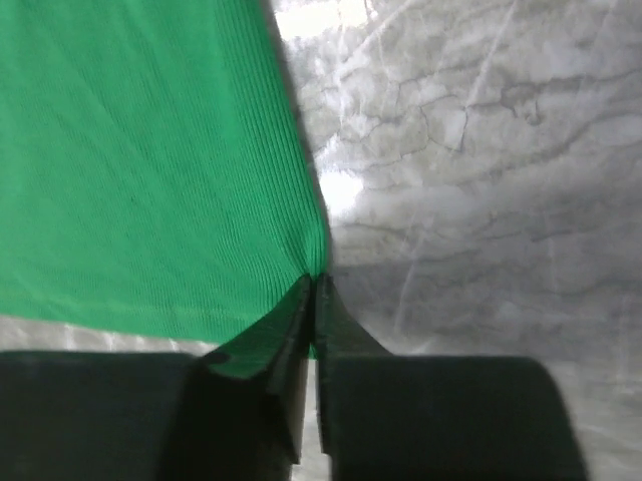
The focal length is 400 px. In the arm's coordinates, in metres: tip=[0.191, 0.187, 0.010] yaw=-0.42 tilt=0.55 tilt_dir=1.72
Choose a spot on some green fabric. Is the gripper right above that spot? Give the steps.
Green fabric: pixel (162, 214)
Going straight down, the gripper lands at: (317, 284)
Error right in the image: about -0.066 m
Error up in the image: about 0.022 m
Image right, in the arm's axes = (cos(yaw), sin(yaw)) = (cos(-0.42), sin(-0.42)) = (0.913, -0.408)
Image up, in the arm's axes = (-sin(yaw), cos(yaw)) = (0.408, 0.913)
Move = error right * image right + error up * image up = -0.066 * (0.913, -0.408) + 0.022 * (0.408, 0.913) = (-0.051, 0.047) m
Goal = tip + move = (0.191, 0.187) + (-0.051, 0.047) = (0.140, 0.234) m
Distance to move = sqrt((-0.051)^2 + 0.047^2) = 0.069 m
Lined up (within 0.02 m)? 0.069 >= 0.02, so no
